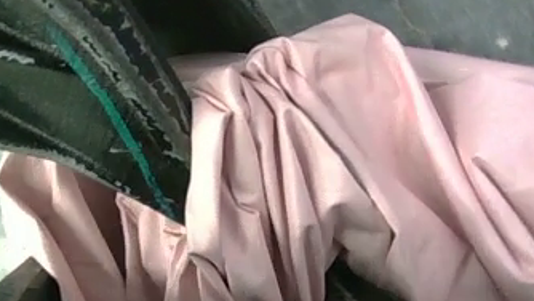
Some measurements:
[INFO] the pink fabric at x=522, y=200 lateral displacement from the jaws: Right 0.06 metres.
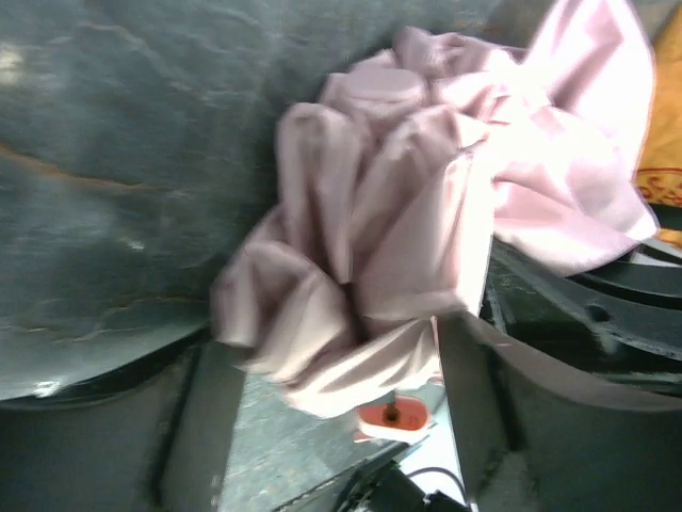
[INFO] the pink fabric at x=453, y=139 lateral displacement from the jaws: Right 0.03 metres.
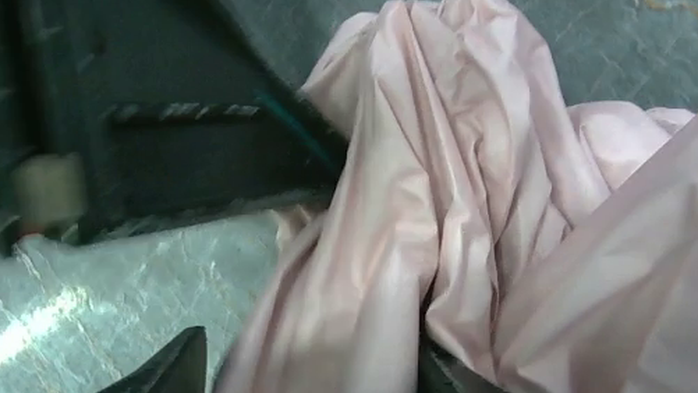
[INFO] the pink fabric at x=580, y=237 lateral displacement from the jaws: Right 0.07 metres.
